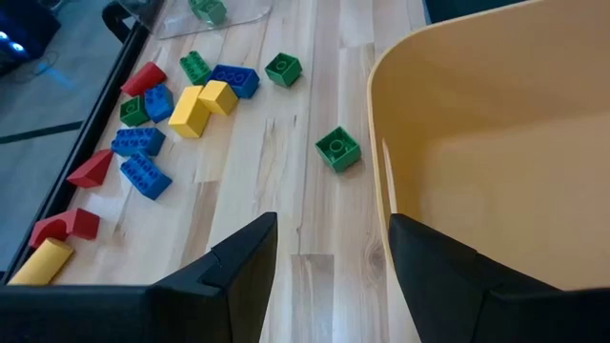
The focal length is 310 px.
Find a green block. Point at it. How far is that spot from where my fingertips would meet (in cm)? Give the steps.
Where the fingertips would meet: at (336, 228), depth ≈ 11.0 cm
Green block: at (337, 147), depth ≈ 30.0 cm
Ahead = object depth - fingertip depth = 30.0 - 11.0 = 19.0 cm
Right of the fingertips ≈ 1.9 cm
Down from the fingertips ≈ -4.5 cm
Distance = sqrt(ahead^2 + right^2 + down^2) = sqrt(19.0^2 + 1.9^2 + (-4.5)^2) = 19.6 cm
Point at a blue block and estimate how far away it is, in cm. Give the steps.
Location: (140, 171)
Edge pixels: (135, 186), (154, 165)
Apparent size = sqrt((154 - 135)^2 + (186 - 165)^2) = 28 px
Real size ≈ 3.2 cm
Distance = focal length * real size / apparent size = 310 * 3.2 / 28 = 35.4 cm
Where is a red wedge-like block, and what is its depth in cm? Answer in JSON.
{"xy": [88, 176], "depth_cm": 38.5}
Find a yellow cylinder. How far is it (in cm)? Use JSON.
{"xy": [50, 257], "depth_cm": 33.3}
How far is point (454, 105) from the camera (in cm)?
24.6
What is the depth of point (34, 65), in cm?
271.1
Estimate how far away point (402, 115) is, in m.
0.233
